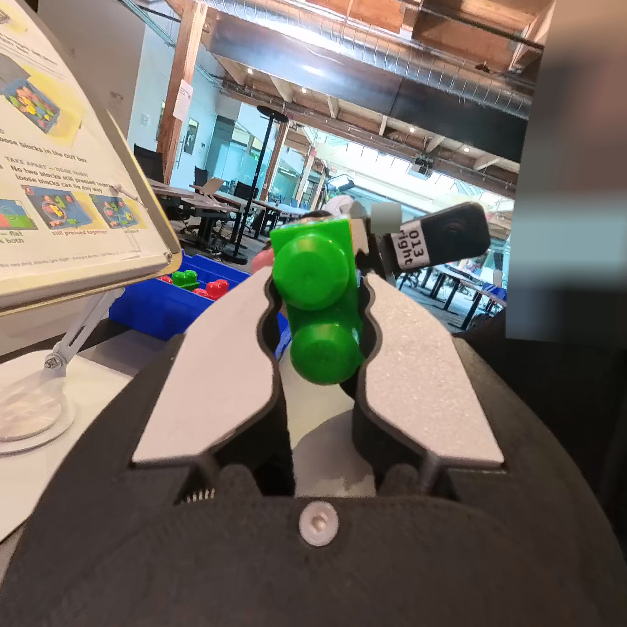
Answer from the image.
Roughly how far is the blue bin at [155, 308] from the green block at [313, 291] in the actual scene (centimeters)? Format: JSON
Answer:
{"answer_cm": 46.2}
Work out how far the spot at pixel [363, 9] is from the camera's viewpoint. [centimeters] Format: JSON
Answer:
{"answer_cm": 335.9}
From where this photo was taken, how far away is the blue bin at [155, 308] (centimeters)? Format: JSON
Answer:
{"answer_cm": 50.4}
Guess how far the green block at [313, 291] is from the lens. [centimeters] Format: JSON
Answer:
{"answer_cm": 11.2}
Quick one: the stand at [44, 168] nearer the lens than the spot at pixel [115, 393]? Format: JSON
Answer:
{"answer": true}
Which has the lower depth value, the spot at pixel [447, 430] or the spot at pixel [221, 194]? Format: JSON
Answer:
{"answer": "spot at pixel [447, 430]"}
